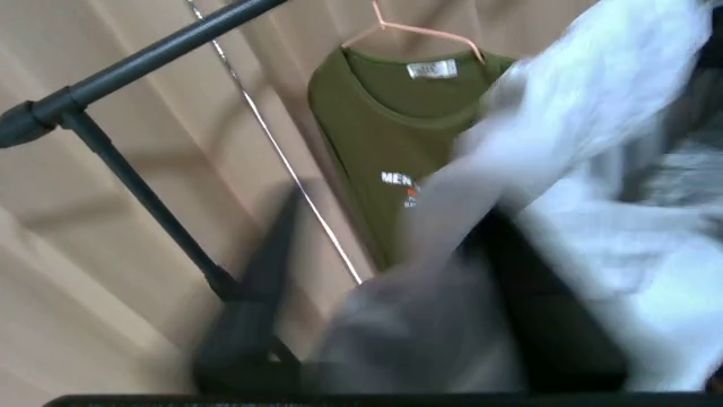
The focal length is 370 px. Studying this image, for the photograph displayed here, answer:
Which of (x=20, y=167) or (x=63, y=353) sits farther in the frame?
(x=63, y=353)

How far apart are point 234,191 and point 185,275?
187 millimetres

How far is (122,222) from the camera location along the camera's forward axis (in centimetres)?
58.4

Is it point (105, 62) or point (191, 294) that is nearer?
point (105, 62)

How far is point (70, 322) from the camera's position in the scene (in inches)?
26.14

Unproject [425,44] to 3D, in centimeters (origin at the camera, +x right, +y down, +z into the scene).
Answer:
(11.2, -26.8, 61.6)

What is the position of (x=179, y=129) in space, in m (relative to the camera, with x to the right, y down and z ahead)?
(-0.270, -0.113, 0.554)

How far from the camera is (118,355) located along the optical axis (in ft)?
2.412

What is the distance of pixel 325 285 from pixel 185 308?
0.934 feet

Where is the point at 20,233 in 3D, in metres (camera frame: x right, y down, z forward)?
(-0.517, 0.044, 0.562)

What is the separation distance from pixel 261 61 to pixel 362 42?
6.50 inches

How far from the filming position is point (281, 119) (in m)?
0.601

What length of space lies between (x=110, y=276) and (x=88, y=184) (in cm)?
18.6

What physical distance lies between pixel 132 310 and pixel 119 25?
0.501 metres

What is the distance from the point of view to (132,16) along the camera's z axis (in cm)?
46.3

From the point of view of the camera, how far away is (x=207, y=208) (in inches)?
25.35

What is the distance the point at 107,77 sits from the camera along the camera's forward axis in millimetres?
422

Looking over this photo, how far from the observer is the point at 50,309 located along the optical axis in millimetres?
638

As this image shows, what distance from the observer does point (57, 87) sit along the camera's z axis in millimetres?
495

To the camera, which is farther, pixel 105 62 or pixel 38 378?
pixel 38 378

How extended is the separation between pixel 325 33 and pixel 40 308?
672mm
